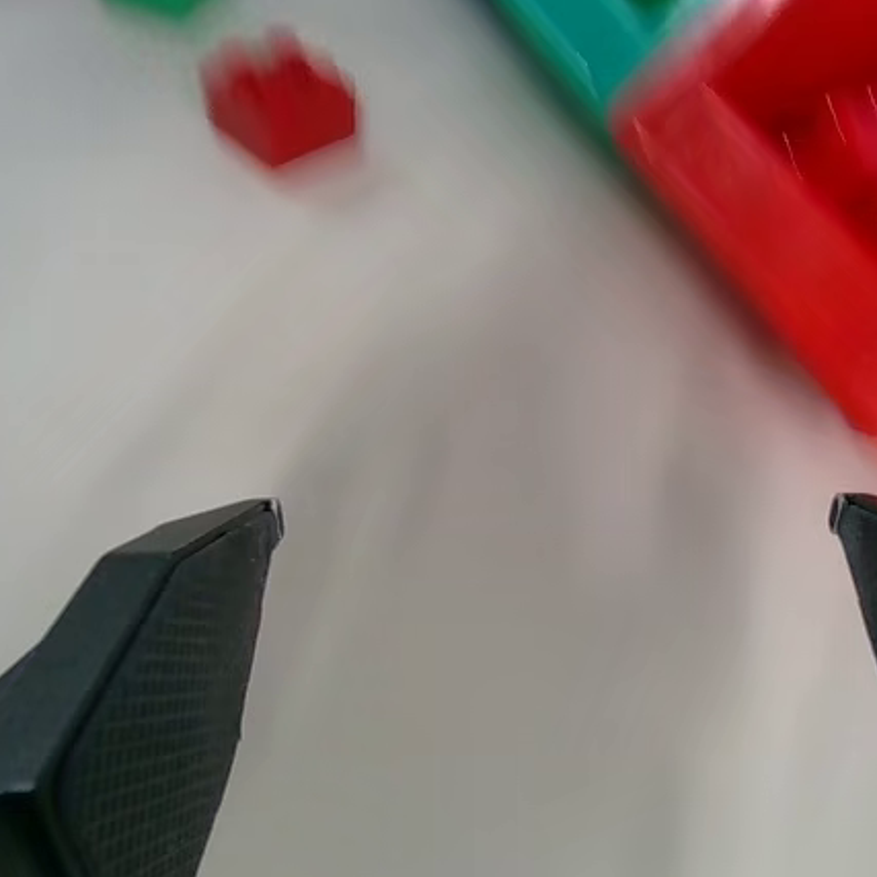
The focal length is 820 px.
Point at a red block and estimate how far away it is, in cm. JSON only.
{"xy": [278, 101], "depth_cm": 22.1}
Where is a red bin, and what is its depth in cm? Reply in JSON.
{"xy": [863, 274], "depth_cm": 19.1}
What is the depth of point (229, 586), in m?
0.085
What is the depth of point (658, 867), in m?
0.135
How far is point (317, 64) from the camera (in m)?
0.231
